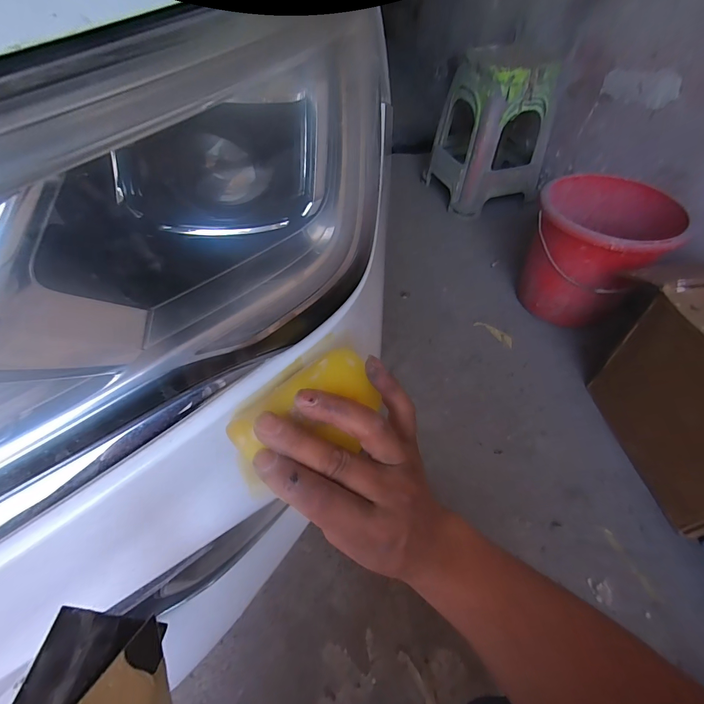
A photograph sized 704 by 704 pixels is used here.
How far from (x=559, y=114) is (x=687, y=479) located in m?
1.374

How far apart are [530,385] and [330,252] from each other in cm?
89.3

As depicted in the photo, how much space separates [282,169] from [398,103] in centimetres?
225.5

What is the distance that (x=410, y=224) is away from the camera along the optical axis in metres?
1.409

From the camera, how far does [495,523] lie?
739mm

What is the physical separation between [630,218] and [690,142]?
0.774 ft

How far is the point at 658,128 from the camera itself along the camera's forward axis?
1099 millimetres

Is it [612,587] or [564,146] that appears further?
[564,146]

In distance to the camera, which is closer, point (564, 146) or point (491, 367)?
point (491, 367)

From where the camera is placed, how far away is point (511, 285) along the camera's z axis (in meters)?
1.244

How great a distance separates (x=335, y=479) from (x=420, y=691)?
0.608 meters

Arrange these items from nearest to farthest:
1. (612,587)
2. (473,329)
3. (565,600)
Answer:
(565,600) → (612,587) → (473,329)

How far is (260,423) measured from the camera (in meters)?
0.206

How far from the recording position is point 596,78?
1.261 m

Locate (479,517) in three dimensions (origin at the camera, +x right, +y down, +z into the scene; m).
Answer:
(0.263, 0.343, 0.746)

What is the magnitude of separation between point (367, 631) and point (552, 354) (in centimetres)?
84.1

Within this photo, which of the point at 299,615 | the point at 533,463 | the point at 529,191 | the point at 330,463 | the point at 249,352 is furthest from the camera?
the point at 529,191

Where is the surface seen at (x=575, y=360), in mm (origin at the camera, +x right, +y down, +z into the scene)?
(649, 23, 1051)

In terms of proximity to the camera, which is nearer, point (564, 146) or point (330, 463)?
point (330, 463)

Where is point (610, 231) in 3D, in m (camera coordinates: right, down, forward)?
(0.803, -0.375, 1.121)

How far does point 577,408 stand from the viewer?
0.928 meters

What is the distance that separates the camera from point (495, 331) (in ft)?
3.669

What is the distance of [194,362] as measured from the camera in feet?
0.685
